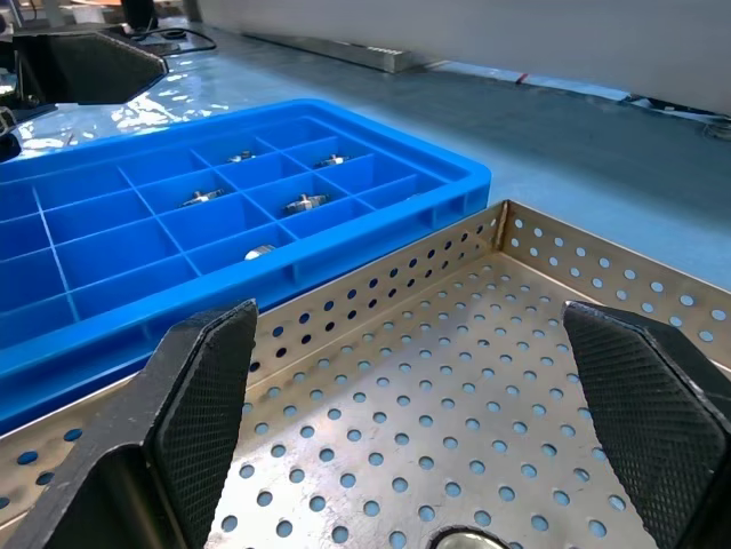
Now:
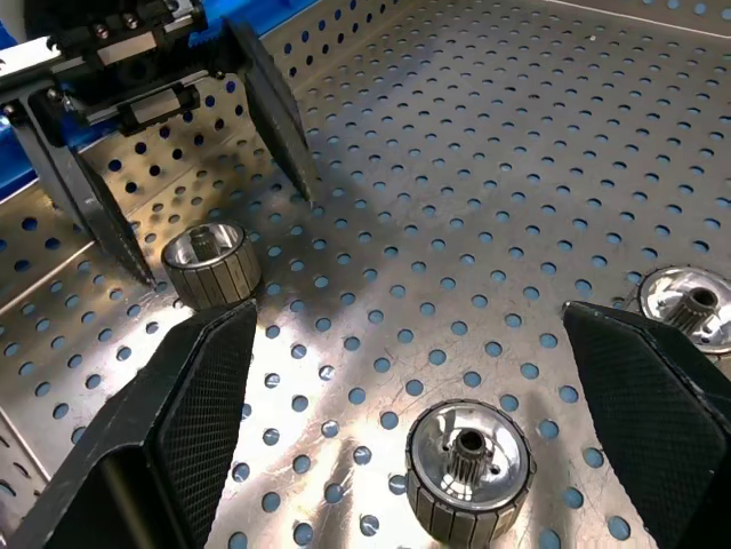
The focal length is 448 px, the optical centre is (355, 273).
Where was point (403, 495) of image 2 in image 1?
out of view
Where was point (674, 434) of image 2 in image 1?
on the gripper
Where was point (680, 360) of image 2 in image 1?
on the gripper
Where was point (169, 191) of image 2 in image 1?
hidden
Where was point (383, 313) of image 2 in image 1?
out of view
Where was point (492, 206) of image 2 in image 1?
out of view
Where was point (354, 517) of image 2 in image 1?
out of view
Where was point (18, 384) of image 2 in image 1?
out of view
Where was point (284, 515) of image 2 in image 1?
out of view
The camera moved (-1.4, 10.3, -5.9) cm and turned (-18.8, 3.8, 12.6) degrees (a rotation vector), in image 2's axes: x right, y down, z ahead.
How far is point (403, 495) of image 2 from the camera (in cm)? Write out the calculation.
In image 1: out of view, so can't triangulate
Estimated depth: about 14.9 cm
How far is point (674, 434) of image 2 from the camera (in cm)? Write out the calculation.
In image 1: it moves with the camera, so can't triangulate
Estimated depth: about 6.6 cm
